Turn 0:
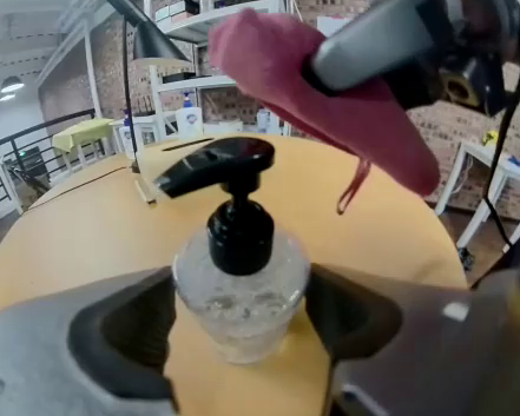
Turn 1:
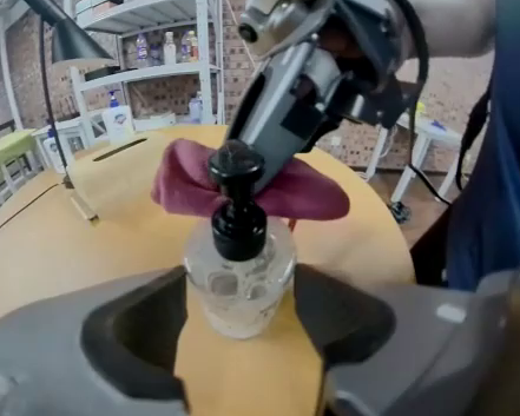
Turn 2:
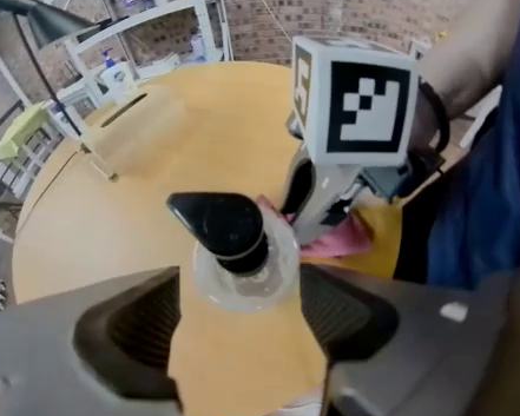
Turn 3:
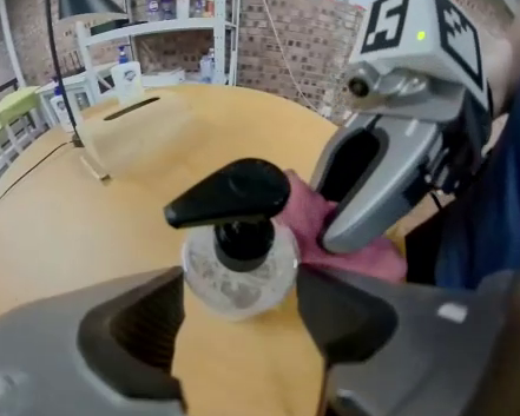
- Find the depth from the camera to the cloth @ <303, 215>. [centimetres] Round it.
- 11 cm
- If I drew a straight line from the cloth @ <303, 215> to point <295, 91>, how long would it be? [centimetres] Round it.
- 158 cm
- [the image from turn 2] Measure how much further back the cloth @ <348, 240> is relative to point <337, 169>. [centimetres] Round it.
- 7 cm
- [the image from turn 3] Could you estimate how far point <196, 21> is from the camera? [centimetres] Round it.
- 52 cm
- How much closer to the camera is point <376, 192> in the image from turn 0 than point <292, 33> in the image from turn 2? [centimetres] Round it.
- 60 cm
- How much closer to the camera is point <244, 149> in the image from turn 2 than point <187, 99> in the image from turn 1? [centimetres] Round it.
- 97 cm
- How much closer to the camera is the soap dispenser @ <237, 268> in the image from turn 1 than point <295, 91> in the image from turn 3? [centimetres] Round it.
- 122 cm
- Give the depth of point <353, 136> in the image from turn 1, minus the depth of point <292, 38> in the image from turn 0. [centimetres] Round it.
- 148 cm
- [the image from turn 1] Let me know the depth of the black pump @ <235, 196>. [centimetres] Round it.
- 7 cm
